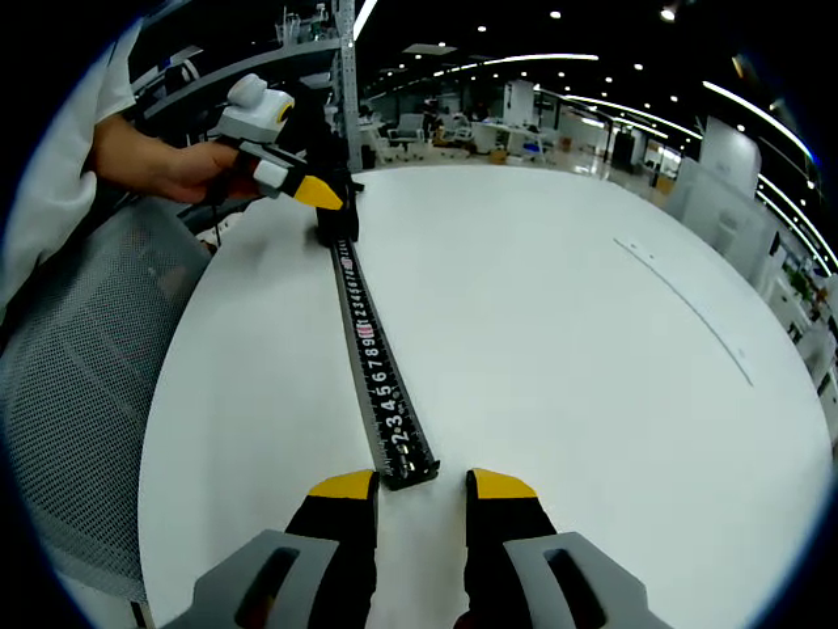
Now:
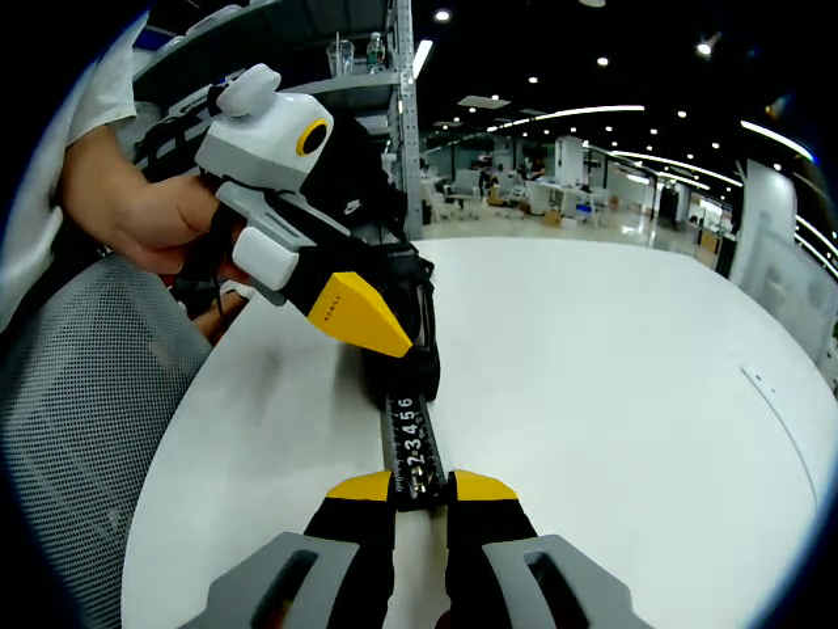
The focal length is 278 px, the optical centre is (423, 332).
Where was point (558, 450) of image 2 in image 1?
[428, 254]
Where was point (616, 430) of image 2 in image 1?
[470, 248]
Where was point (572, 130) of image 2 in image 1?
[523, 74]
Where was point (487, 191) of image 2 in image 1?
[433, 133]
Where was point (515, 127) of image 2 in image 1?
[462, 72]
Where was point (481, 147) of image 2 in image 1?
[427, 91]
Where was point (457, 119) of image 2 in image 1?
[402, 66]
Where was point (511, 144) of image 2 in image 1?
[458, 88]
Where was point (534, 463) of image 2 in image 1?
[413, 259]
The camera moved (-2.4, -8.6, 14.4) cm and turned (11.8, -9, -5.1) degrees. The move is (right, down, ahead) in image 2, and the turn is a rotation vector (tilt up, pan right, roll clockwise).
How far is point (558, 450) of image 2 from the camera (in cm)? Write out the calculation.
Match in image 1: (428, 254)
Lens distortion: too large to triangulate
Depth ≈ 13.5 cm
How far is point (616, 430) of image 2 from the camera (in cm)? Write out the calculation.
Match in image 1: (470, 248)
Lens distortion: too large to triangulate
Depth ≈ 13.8 cm
